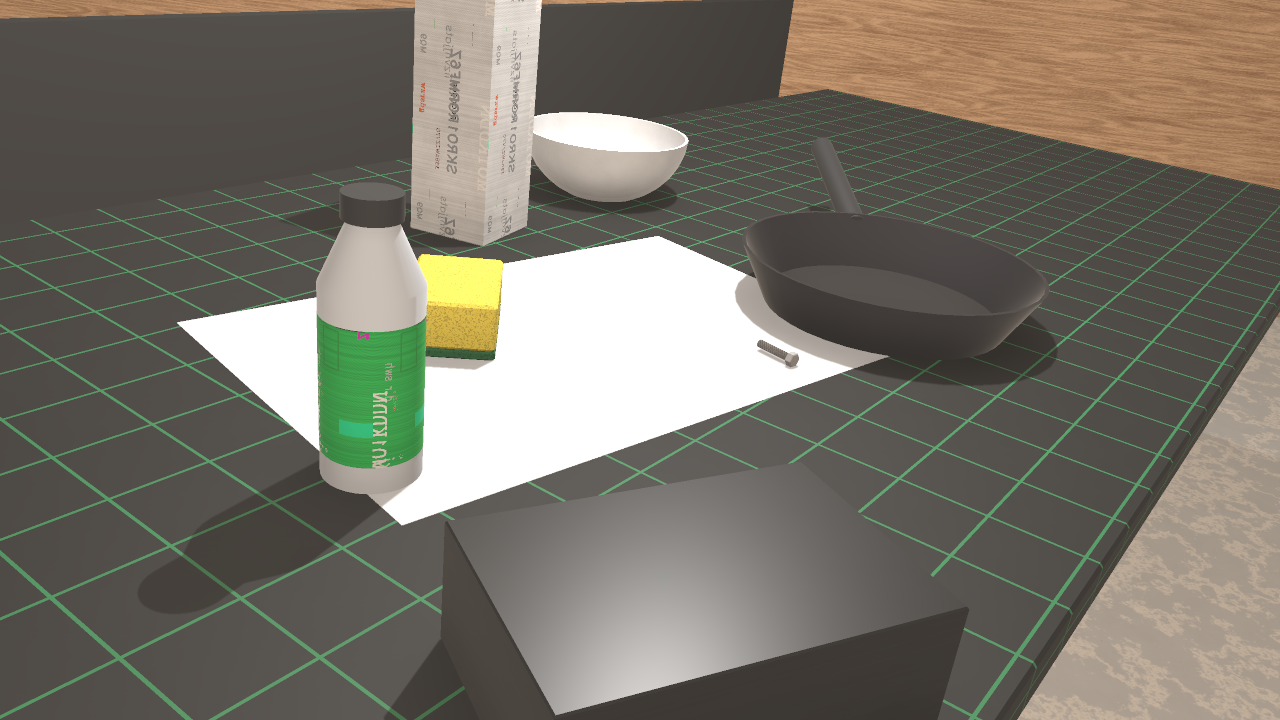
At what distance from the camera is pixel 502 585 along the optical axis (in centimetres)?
38.4

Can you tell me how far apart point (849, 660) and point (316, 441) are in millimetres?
323

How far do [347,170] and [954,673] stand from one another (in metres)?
0.808

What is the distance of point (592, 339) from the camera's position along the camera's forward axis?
2.432ft

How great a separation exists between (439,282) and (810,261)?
363mm

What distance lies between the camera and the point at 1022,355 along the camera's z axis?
2.631 feet

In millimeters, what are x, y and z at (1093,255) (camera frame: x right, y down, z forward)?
(458, -105, 1071)

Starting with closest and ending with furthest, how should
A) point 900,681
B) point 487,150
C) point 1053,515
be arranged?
point 900,681 < point 1053,515 < point 487,150

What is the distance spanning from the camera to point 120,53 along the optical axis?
95.1 centimetres

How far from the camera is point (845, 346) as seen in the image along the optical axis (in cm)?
77.9

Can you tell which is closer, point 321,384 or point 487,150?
point 321,384

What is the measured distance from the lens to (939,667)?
411 mm

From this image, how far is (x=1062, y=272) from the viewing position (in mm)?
1007

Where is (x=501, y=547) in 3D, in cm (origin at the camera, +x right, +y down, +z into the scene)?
(-5.3, 7.2, 40.5)

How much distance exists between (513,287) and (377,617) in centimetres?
40.2

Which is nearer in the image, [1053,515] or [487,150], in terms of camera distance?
[1053,515]

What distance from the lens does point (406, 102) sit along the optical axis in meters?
1.232

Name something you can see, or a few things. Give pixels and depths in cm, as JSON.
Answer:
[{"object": "sponge", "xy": [462, 306], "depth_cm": 67.4}, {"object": "bowl", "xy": [604, 165], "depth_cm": 99.7}]
